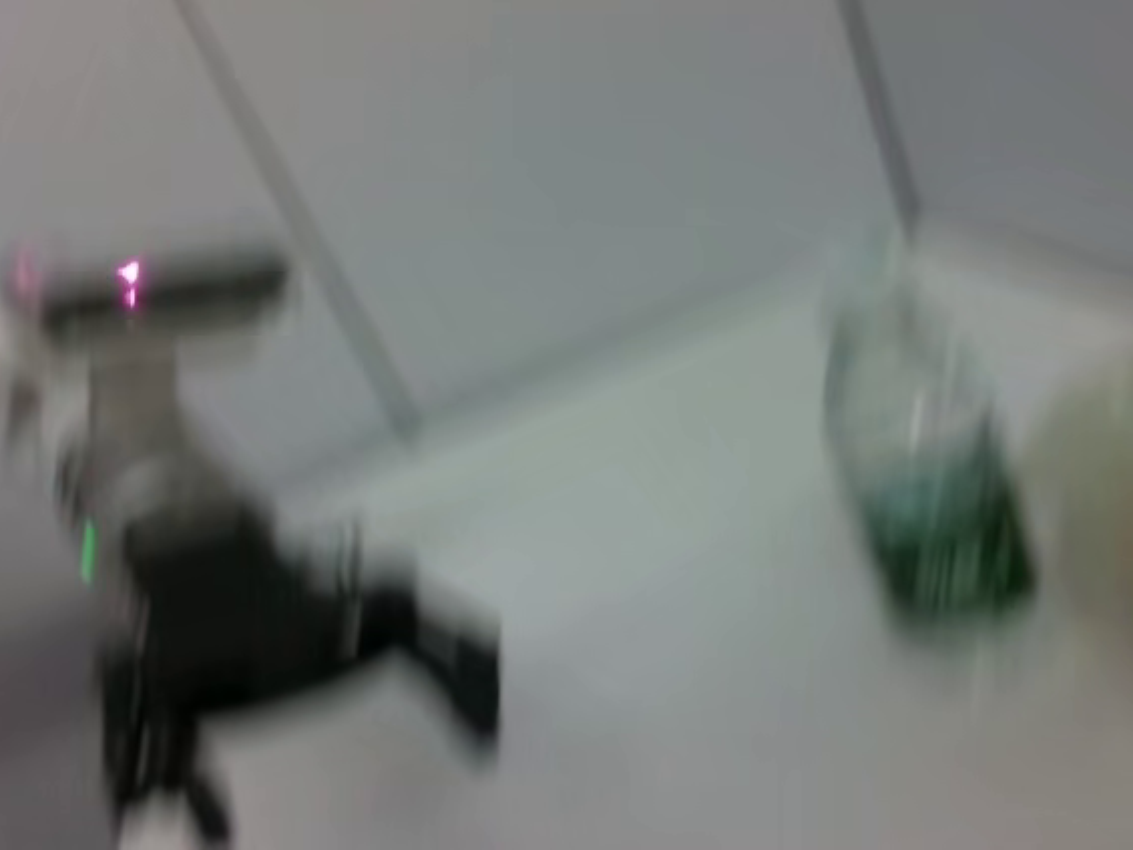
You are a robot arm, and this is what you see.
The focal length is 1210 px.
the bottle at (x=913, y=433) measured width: 5.6 centimetres
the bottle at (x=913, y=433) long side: 12.7 centimetres
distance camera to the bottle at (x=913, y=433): 41.8 centimetres
